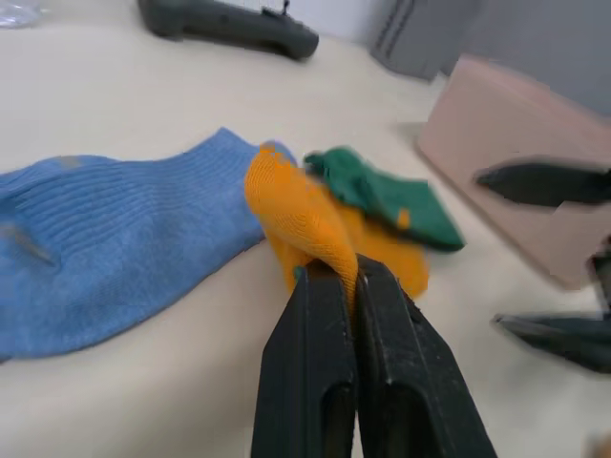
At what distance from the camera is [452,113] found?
36.7 centimetres

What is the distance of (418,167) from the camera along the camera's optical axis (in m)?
0.375

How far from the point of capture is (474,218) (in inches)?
13.29

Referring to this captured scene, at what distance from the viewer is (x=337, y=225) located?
9.1cm

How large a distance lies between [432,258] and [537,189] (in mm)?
87

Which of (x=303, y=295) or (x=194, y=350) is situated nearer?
(x=303, y=295)

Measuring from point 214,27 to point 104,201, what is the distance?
0.980ft

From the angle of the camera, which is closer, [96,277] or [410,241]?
[96,277]

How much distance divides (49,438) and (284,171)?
10.7 centimetres

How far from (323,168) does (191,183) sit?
103 mm

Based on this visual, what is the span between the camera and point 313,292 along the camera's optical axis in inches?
2.84

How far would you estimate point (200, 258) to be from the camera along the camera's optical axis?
0.180 metres

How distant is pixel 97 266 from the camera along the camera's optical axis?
0.151 m

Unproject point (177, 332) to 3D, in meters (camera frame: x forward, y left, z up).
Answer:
(0.152, 0.052, -0.042)

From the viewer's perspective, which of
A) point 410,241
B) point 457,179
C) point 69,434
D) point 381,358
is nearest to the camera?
point 381,358

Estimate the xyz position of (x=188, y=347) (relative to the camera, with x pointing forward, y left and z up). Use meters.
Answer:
(0.150, 0.046, -0.048)

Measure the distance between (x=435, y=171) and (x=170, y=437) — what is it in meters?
0.338

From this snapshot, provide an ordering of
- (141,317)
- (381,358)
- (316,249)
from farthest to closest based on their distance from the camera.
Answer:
(141,317), (316,249), (381,358)

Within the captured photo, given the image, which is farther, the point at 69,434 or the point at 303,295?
the point at 69,434

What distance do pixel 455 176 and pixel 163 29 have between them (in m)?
0.319

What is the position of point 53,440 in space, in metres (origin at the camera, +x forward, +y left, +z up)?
(0.113, 0.076, -0.064)

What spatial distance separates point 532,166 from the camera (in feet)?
0.608

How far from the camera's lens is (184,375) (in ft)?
0.463
